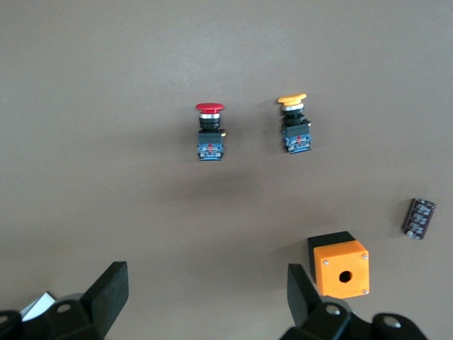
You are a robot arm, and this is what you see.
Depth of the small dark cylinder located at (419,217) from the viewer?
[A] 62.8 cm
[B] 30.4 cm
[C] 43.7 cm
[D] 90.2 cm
C
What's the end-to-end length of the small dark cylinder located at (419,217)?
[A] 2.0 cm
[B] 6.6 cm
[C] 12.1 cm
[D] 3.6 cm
B
